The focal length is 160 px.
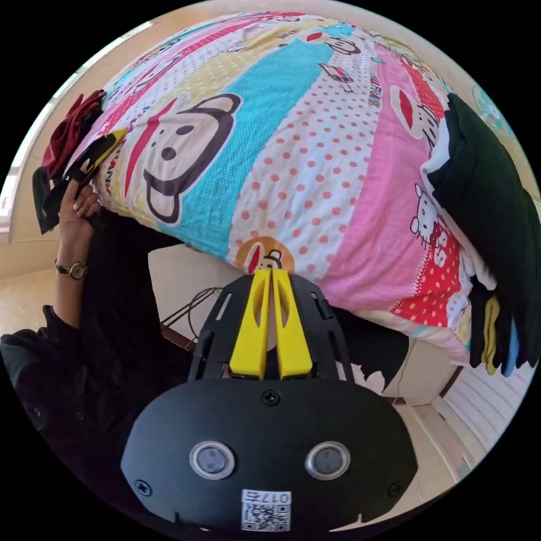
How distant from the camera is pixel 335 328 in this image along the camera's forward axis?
2.93 inches

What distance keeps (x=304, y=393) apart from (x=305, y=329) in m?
0.034

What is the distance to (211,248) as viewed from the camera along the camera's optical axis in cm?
15.5

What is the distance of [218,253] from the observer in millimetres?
158

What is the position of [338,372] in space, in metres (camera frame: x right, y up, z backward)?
(0.029, -0.041, -0.056)

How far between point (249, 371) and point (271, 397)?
0.015 meters

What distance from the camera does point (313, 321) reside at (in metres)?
0.078

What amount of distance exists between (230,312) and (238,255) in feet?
0.263

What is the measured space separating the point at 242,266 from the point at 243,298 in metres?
0.069

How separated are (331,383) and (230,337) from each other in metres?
0.049

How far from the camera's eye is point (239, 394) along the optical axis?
4.4cm

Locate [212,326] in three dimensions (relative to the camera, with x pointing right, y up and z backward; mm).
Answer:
(-31, -26, -76)

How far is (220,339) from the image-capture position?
0.070 m

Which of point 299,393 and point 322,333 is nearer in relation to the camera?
point 299,393

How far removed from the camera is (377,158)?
101mm

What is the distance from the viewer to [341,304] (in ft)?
0.512

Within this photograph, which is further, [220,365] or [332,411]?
[220,365]

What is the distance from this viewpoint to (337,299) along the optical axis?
0.153 metres

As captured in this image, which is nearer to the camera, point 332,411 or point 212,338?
point 332,411

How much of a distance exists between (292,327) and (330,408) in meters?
0.043

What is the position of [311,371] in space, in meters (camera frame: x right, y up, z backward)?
(0.018, -0.041, -0.060)
